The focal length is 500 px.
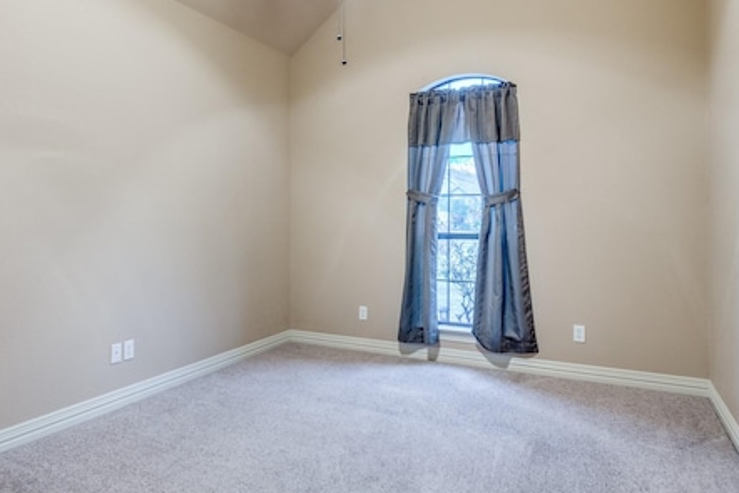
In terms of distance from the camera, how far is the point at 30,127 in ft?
7.94

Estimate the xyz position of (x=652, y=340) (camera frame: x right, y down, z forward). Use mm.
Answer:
(1849, 601, 3447)

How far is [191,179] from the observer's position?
340cm

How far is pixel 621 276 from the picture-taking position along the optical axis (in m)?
3.49

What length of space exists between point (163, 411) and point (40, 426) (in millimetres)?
609

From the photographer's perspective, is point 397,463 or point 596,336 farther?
point 596,336

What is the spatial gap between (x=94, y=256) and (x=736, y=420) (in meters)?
3.48

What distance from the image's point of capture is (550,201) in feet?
11.9

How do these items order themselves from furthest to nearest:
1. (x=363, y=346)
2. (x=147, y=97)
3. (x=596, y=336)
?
(x=363, y=346) > (x=596, y=336) > (x=147, y=97)

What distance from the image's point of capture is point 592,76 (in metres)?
3.45

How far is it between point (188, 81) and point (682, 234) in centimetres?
344

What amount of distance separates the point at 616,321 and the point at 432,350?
4.36 ft

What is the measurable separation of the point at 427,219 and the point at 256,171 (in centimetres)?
145

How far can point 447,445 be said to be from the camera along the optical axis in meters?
2.59

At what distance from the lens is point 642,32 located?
3.31 meters

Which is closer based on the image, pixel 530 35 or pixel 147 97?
pixel 147 97

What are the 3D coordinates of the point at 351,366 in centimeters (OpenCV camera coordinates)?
(-14, 90, 386)

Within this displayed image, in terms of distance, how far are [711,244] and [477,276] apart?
144 cm

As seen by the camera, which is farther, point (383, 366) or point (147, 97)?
point (383, 366)

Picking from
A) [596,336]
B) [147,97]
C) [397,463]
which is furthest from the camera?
[596,336]

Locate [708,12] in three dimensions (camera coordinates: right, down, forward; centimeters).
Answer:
(211, -147, 313)

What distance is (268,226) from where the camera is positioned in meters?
4.23

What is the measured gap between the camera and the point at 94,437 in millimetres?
2590
